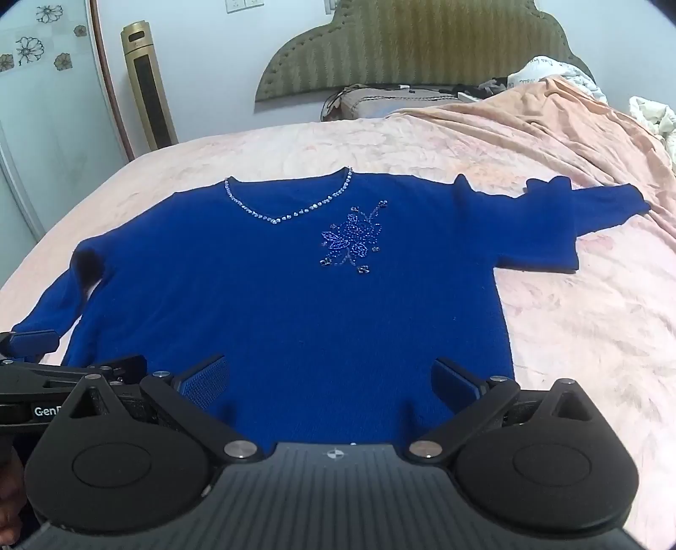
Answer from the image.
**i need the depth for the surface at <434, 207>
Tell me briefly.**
Around 33.7 cm.

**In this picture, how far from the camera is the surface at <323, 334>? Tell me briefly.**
About 22.9 cm from the camera.

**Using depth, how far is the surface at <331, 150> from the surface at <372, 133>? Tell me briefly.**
About 12.2 cm.

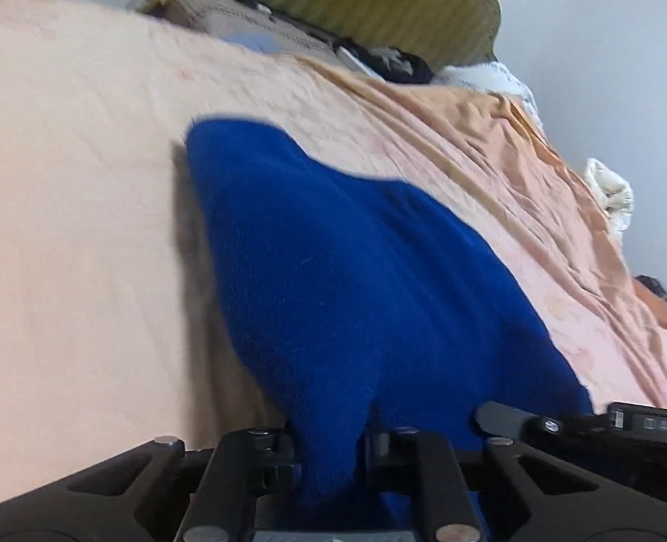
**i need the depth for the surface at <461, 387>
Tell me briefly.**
Around 19.9 cm.

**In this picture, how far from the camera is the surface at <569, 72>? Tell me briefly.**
About 187.7 cm from the camera.

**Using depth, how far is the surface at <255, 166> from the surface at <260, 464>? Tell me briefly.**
About 16.2 cm.

